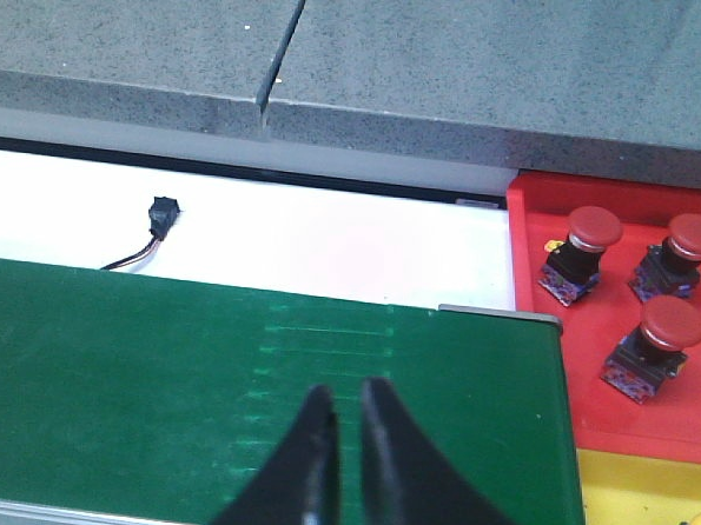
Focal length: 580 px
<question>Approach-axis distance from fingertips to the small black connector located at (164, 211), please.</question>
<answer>38.1 cm</answer>
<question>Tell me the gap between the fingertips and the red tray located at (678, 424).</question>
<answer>36.6 cm</answer>
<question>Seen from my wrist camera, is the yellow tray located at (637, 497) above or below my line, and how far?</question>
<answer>Down: 19.1 cm</answer>
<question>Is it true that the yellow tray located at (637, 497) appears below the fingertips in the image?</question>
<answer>Yes</answer>
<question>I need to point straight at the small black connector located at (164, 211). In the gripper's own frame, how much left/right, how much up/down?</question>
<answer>Left: 15.8 cm; down: 5.6 cm</answer>
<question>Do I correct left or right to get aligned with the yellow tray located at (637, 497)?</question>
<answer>Right</answer>
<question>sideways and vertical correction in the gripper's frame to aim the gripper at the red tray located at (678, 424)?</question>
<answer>Right: 22.2 cm; down: 16.6 cm</answer>
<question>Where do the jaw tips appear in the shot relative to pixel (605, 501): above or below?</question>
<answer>Above</answer>
